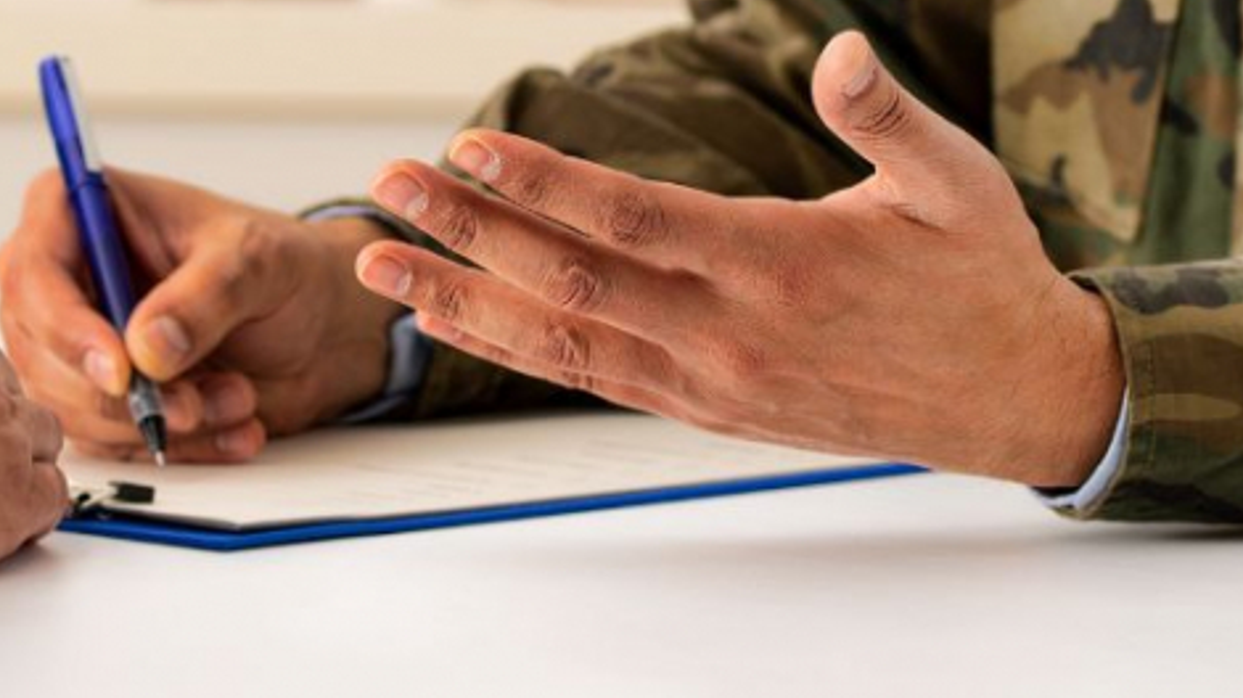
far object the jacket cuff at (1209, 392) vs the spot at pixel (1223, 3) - The spot at pixel (1223, 3)
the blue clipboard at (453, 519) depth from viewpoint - 113 cm
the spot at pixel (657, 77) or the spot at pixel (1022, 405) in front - The spot at pixel (1022, 405)
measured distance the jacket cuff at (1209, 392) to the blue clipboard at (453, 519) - 20 cm
